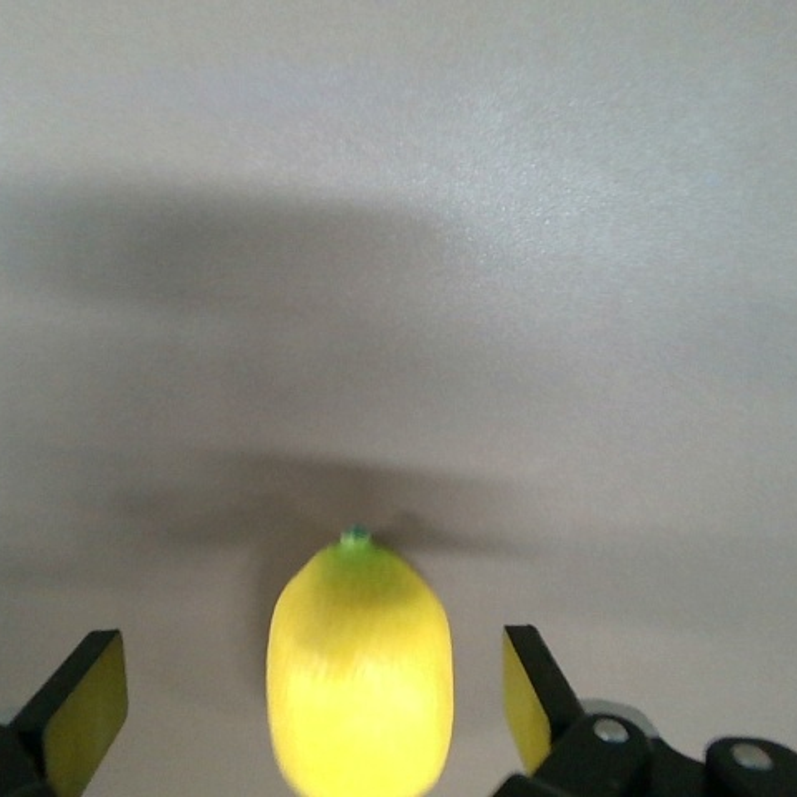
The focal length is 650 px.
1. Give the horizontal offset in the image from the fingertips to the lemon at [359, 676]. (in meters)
Right by 0.011 meters
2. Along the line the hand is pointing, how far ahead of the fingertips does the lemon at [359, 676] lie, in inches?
Approx. 0.5 inches
